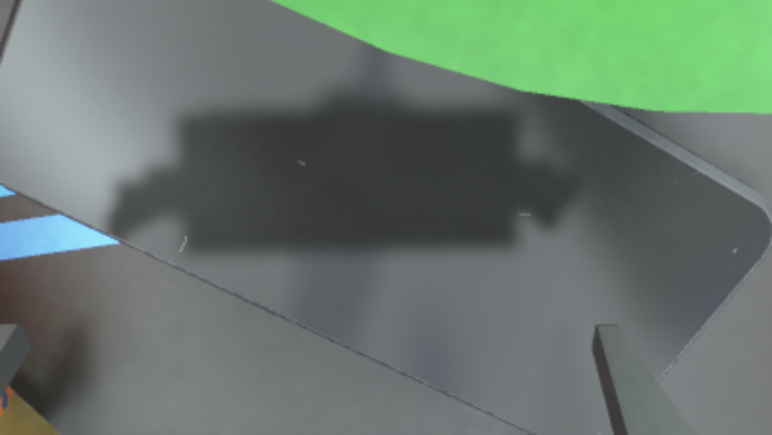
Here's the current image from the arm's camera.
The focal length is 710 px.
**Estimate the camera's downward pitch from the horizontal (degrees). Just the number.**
66

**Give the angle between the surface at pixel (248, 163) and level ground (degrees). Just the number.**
0

